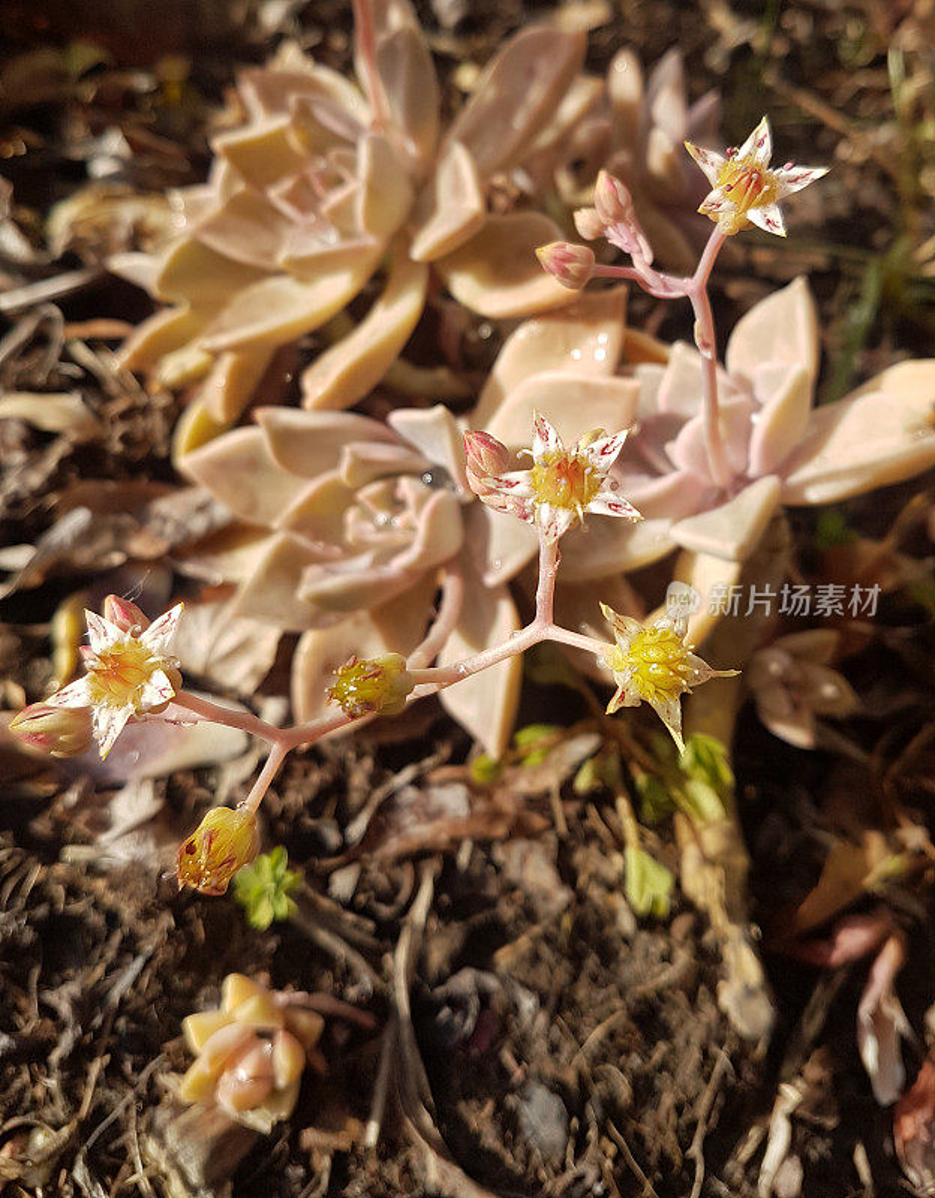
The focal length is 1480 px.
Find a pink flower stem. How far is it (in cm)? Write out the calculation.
Location: (709, 357)
Edges: (715, 225), (718, 485)
Apparent size = sqrt((718 - 715)^2 + (485 - 225)^2) = 260 px
Real size ≈ 4.6 cm
Distance = focal length * real size / apparent size = 1480 * 4.6 / 260 = 26.2 cm
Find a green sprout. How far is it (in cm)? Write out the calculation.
Location: (267, 888)
Edges: (258, 930), (277, 845)
Apparent size = sqrt((277 - 258)^2 + (930 - 845)^2) = 87 px
Real size ≈ 1.7 cm
Distance = focal length * real size / apparent size = 1480 * 1.7 / 87 = 28.9 cm
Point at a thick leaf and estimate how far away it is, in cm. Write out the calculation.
Location: (285, 307)
Edges: (204, 339), (375, 264)
Apparent size = sqrt((375 - 204)^2 + (339 - 264)^2) = 187 px
Real size ≈ 4.1 cm
Distance = focal length * real size / apparent size = 1480 * 4.1 / 187 = 32.4 cm
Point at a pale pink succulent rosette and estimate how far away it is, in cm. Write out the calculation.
Location: (357, 547)
Edges: (240, 430), (513, 715)
Apparent size = sqrt((513 - 240)^2 + (715 - 430)^2) = 395 px
Real size ≈ 8.2 cm
Distance = focal length * real size / apparent size = 1480 * 8.2 / 395 = 30.7 cm
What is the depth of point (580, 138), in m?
0.34
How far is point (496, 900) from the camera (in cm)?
29.6
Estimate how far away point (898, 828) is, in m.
0.31
